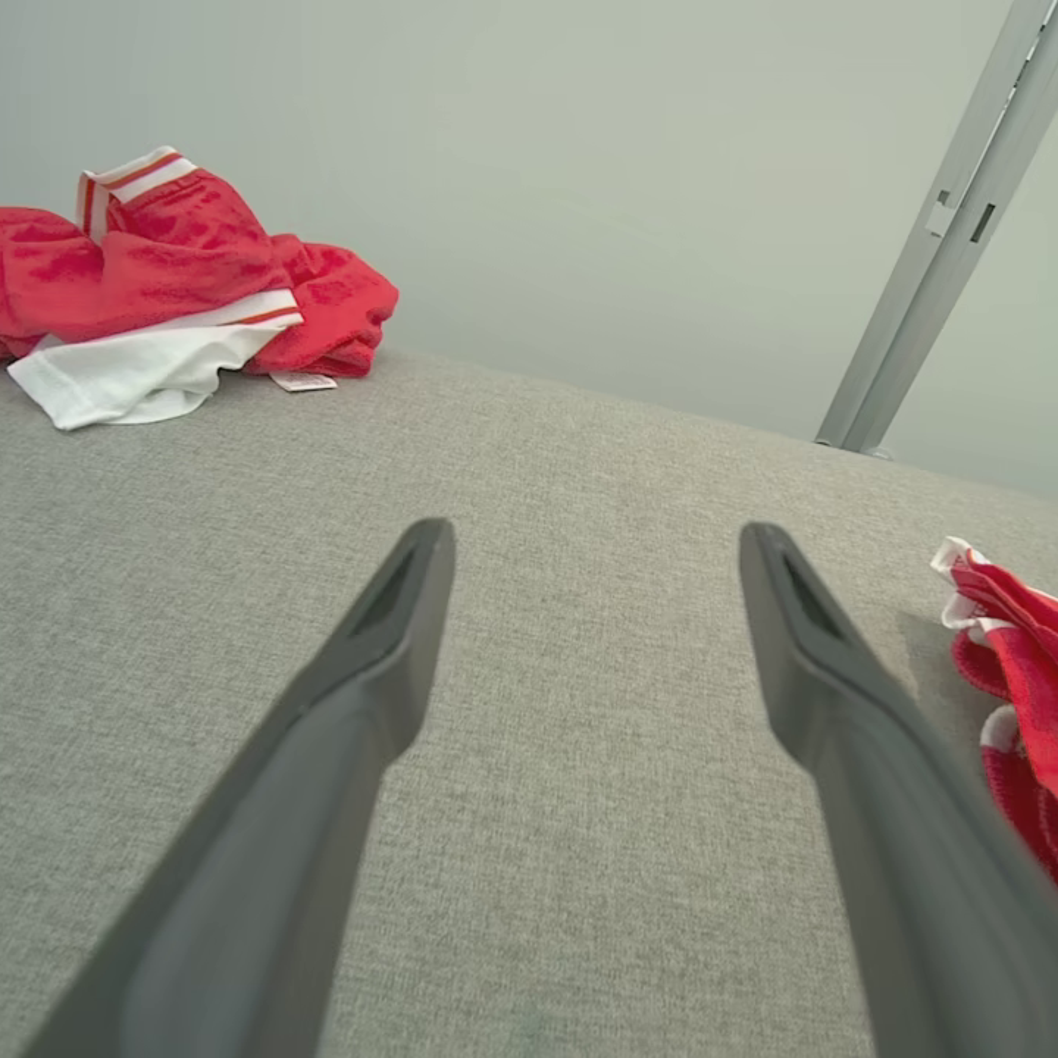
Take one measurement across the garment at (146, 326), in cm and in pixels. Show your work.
Actual span ≈ 12.1 cm
Edge pixels: (112, 169), (166, 416)
Span in pixels = √((166 - 112)² + (416 - 169)²) = 253 px
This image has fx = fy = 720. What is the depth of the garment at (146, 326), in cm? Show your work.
Depth = focal length · actual span / span in pixels = 720 · 12.1 / 253 = 34.4 cm
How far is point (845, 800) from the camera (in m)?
0.072
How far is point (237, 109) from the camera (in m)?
0.643
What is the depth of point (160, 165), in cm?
32.0
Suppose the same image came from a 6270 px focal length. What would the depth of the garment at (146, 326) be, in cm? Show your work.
Depth = focal length · actual span / span in pixels = 6270 · 12.1 / 253 = 299.9 cm
